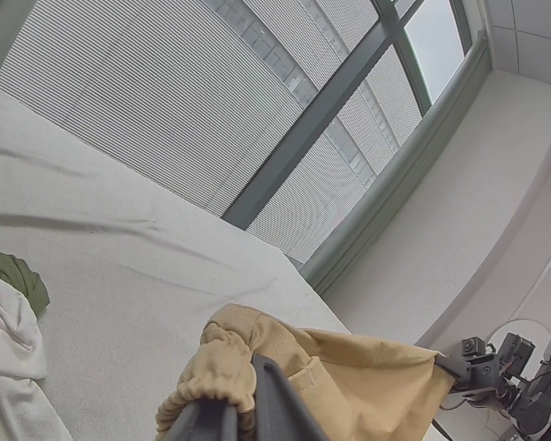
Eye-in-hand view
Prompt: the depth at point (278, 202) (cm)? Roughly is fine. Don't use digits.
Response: one hundred sixty centimetres

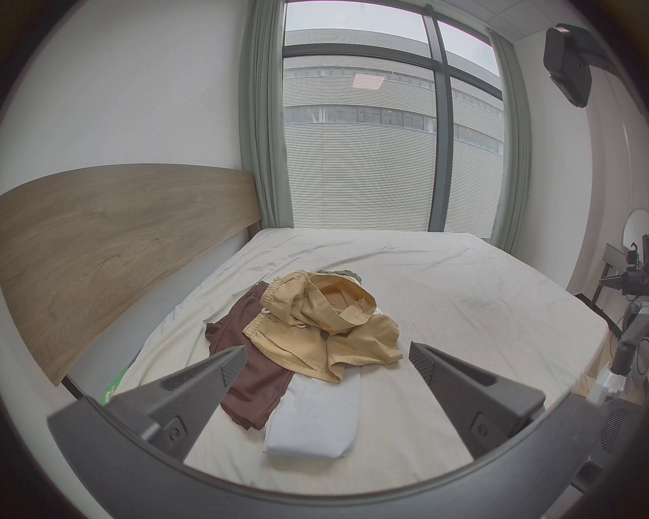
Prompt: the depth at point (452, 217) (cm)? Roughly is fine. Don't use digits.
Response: one hundred thirty-nine centimetres

